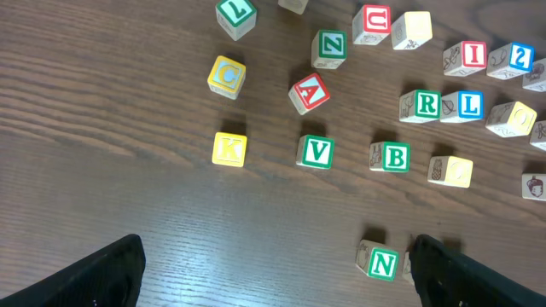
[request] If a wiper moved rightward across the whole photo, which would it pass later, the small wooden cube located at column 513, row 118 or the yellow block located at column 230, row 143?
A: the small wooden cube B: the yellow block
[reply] A: the small wooden cube
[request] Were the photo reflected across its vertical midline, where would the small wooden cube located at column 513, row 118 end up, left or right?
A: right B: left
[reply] B: left
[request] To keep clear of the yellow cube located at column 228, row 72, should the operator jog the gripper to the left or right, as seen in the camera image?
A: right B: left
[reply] A: right
